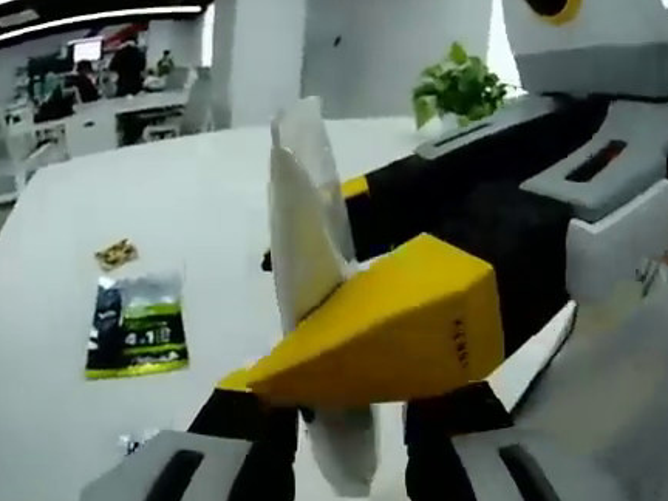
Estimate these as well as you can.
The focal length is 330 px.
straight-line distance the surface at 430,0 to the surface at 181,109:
220 centimetres
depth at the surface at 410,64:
243 centimetres
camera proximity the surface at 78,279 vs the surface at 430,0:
The surface at 78,279
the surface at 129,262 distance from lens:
40 centimetres
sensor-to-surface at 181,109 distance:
206 centimetres
